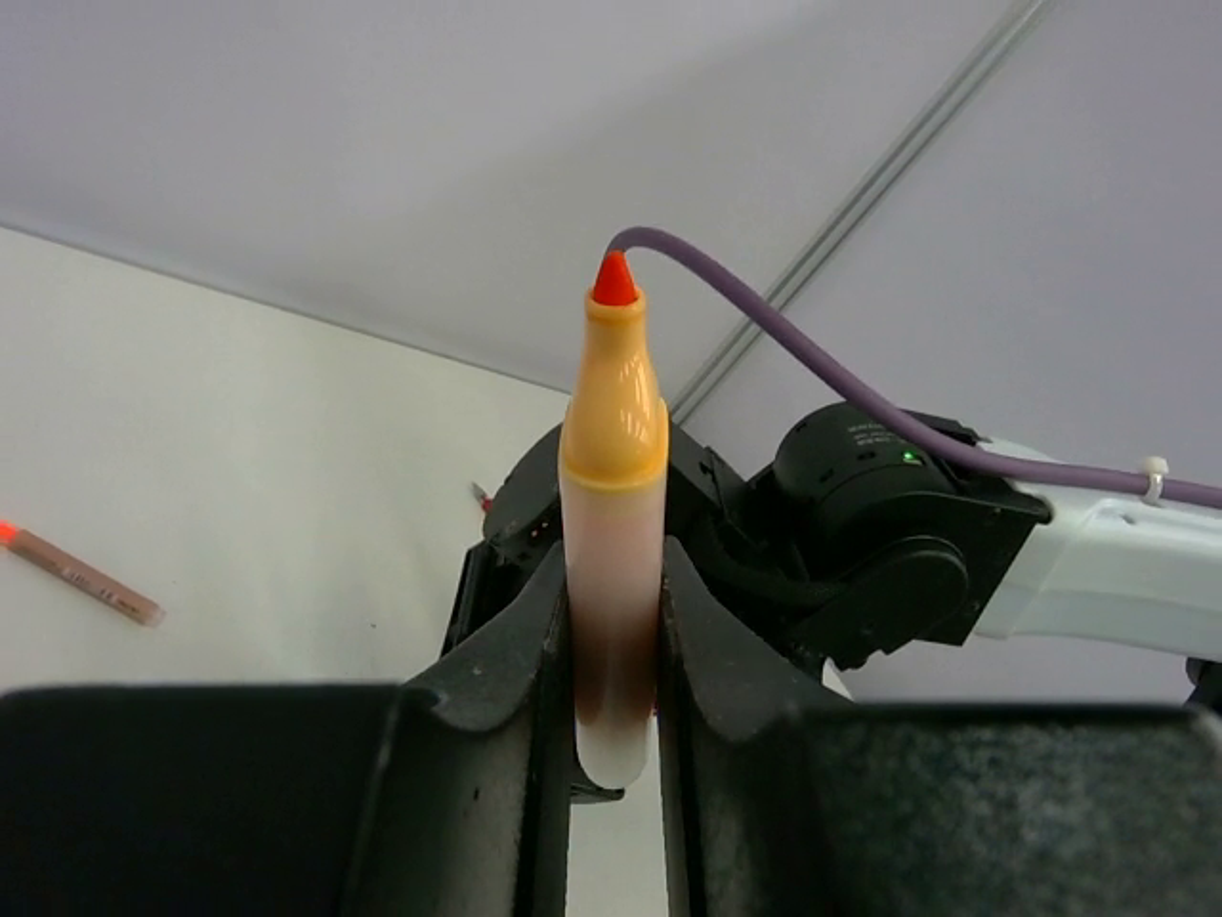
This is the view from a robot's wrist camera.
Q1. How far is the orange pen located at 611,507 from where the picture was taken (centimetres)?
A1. 9.9

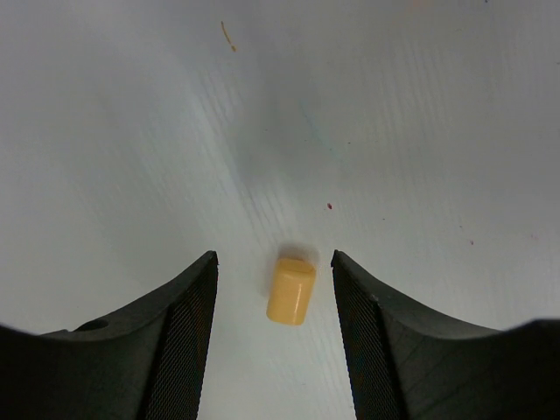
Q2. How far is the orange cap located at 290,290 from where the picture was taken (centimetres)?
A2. 19.5

